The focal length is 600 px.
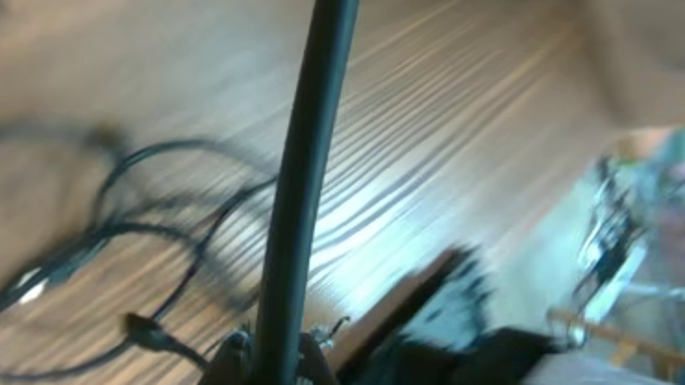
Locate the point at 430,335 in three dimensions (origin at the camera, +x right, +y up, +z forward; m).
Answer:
(0.077, -0.128, 0.564)

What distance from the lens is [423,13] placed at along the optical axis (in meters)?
0.592

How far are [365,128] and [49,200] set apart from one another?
0.281 m

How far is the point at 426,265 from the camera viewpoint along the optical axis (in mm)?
602

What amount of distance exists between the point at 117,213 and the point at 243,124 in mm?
120

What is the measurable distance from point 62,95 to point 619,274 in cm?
231.4

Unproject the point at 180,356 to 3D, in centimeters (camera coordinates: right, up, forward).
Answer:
(-11.8, -11.8, 43.3)

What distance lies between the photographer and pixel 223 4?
1.469 ft

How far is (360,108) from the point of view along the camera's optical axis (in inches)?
21.32

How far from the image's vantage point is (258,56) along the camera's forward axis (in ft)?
1.543

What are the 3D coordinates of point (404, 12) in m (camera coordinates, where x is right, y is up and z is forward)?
(0.059, 0.174, 0.576)

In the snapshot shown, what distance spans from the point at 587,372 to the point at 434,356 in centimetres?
12.2

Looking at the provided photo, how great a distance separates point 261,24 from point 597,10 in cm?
53.0

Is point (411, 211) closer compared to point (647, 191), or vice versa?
point (411, 211)

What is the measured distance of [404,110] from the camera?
579mm

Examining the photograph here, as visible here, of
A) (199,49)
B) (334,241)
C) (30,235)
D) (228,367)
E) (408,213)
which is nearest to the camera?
(228,367)

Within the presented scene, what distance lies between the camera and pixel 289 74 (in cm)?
49.0

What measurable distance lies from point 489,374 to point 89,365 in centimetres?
27.3

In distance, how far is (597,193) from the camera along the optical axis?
2225mm

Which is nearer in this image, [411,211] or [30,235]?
[30,235]

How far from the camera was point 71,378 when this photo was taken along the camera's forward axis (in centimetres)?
38.3

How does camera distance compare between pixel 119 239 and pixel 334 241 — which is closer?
pixel 119 239

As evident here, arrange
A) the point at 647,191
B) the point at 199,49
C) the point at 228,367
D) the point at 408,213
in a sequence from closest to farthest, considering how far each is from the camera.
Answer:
the point at 228,367 < the point at 199,49 < the point at 408,213 < the point at 647,191
